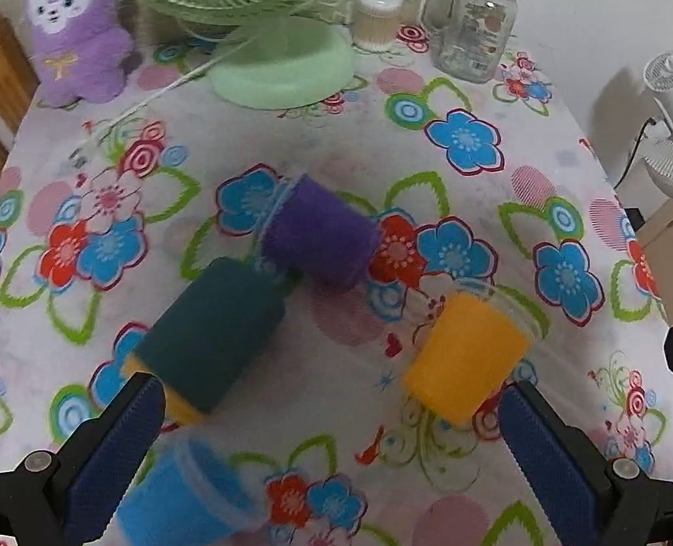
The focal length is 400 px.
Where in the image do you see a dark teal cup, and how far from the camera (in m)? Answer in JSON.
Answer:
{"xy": [214, 336], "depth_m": 0.243}

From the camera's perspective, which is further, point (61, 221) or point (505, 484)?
point (61, 221)

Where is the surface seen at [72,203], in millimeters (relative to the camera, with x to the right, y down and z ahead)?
(-264, -68, 336)

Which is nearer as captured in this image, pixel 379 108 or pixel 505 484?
pixel 505 484

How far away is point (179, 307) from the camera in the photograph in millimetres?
248

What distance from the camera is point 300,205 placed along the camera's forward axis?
267 millimetres

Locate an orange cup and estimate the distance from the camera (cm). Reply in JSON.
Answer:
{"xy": [466, 362], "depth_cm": 23.6}

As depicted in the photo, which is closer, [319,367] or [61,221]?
[319,367]

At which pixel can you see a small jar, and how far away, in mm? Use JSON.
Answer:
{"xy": [378, 18], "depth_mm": 403}

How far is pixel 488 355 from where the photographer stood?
0.237 meters

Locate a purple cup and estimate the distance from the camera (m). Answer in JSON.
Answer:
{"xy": [322, 231], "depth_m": 0.269}

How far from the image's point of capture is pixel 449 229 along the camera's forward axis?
0.342 m

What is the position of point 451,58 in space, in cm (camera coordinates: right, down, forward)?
(13.7, -25.1, 41.2)

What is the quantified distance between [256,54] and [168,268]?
0.852 feet

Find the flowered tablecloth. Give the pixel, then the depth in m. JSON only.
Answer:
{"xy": [463, 146], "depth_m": 0.384}

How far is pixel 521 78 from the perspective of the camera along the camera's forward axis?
0.449 m

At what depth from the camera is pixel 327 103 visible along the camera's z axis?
400 mm

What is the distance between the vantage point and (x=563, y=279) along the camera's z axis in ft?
1.071

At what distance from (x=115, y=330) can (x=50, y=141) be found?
0.269 metres

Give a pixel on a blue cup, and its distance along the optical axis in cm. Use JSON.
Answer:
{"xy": [181, 506], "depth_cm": 18.4}

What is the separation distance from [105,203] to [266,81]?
0.684 feet

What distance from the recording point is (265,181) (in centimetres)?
35.4

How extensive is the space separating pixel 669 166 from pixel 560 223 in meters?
0.449
